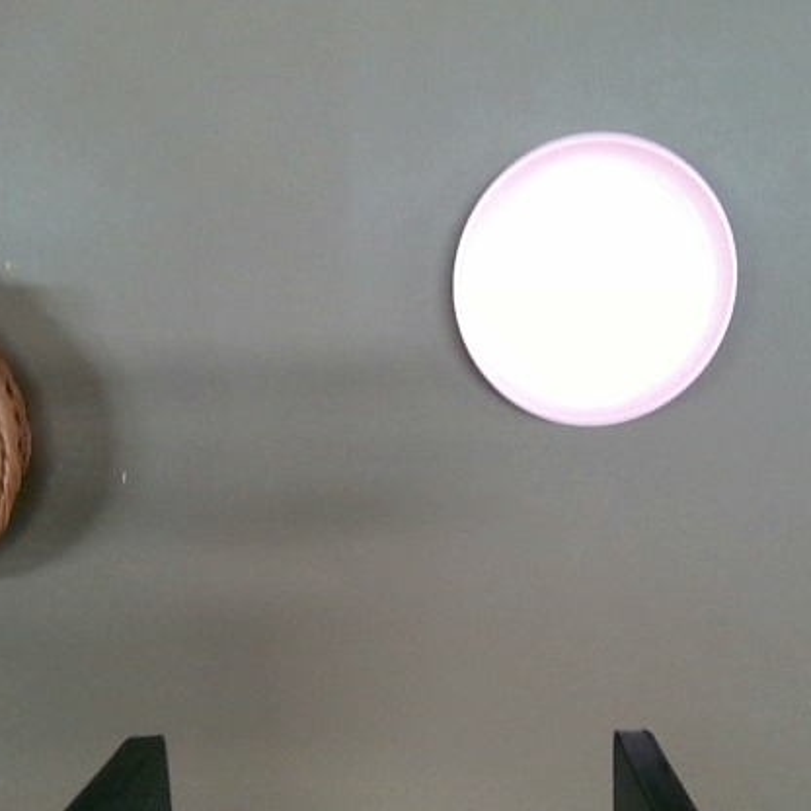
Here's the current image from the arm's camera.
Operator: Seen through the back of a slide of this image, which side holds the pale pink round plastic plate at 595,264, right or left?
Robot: Left
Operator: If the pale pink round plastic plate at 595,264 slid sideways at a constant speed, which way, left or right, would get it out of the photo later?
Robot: Left
